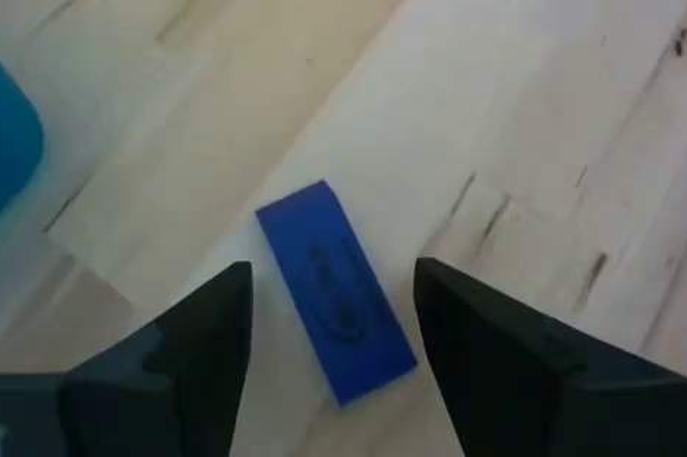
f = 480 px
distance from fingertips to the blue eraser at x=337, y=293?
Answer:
Close to 0.5 cm.
